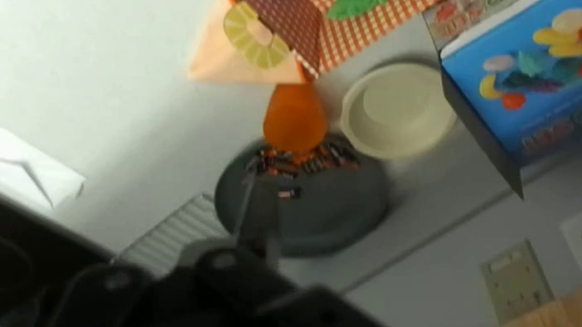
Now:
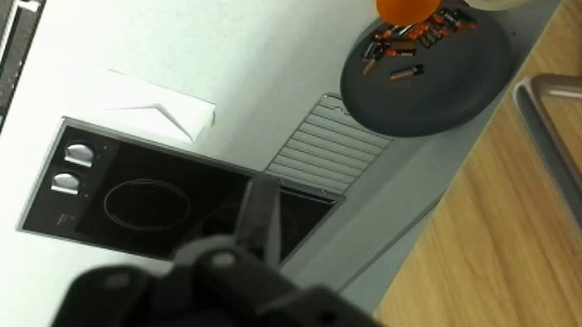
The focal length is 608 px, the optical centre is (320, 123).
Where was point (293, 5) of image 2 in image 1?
[187, 103]
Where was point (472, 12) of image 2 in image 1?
[356, 154]
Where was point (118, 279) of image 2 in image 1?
on the gripper
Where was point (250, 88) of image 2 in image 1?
[127, 170]
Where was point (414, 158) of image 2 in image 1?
hidden
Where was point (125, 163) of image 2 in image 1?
out of view
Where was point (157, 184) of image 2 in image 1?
[2, 243]
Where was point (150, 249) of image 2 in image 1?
out of view
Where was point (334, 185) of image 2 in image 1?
hidden
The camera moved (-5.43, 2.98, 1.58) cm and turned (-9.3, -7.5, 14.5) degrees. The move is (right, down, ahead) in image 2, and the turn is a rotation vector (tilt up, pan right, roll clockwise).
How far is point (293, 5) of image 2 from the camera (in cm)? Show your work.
Match in image 1: (187, 103)
Lens distortion: small
Corrected for the turn = (187, 103) rotated by (9.3, 7.5, -14.5) degrees = (253, 29)
Parallax in x = 253 - 293 = -40 px
Pixels from centre = 253 - 320 = -67 px
Depth = (focal length · move right - pixels from centre · move ahead) / parallax = (608 · (-5.43) - (-67) · 1.58) / (-40) = (-3301.44 - (-105.86)) / (-40) = -3195.58 / (-40) = 79.9 cm
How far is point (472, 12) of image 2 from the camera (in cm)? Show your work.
Match in image 1: (356, 154)
Lens distortion: small
Corrected for the turn = (356, 154) rotated by (9.3, 7.5, -14.5) degrees = (431, 35)
Parallax in x = 431 - 472 = -41 px
Pixels from centre = 431 - 320 = 111 px
Depth = (focal length · move right - pixels from centre · move ahead) / parallax = (608 · (-5.43) - 111 · 1.58) / (-41) = (-3301.44 - 175.38) / (-41) = -3476.82 / (-41) = 84.8 cm
